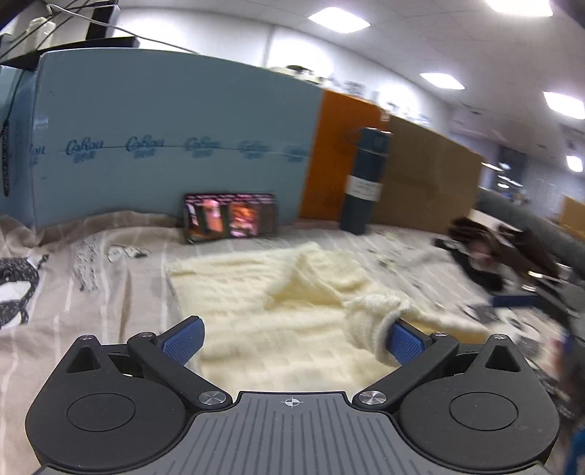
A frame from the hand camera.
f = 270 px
| distance between the surface at (260, 428) and the surface at (153, 197) (cm) | 36 |
| depth to the surface at (77, 201) (cm) | 27 |
| camera range to the surface at (357, 126) (cm) | 49 |
